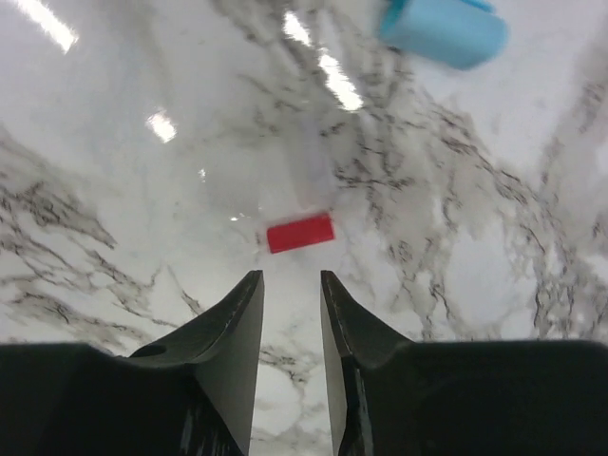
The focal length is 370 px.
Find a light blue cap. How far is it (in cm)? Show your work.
Location: (461, 33)
Endpoints: (379, 34), (507, 34)
Size in pixels = 507 − 379 = 128 px
Real size ≈ 4.2 cm
Distance = focal length × real size ÷ size in pixels = 370 × 4.2 ÷ 128 = 12.1 cm
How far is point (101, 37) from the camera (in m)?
0.13
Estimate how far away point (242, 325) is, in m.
0.10
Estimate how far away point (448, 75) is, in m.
0.15
